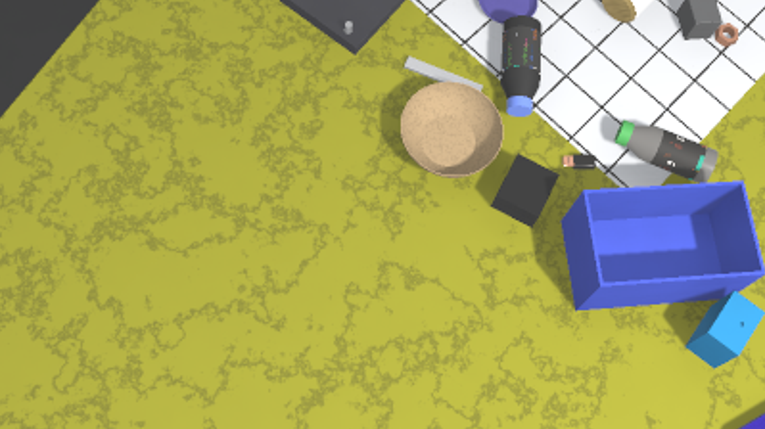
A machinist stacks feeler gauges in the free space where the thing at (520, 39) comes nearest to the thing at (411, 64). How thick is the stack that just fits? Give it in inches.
0.9 inches.
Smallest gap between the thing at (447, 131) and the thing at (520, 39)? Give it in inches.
0.7 inches.
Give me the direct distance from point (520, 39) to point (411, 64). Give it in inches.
5.3 inches.
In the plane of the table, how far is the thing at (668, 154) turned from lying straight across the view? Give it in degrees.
22°.
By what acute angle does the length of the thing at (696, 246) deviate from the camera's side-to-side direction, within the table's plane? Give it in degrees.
5°.
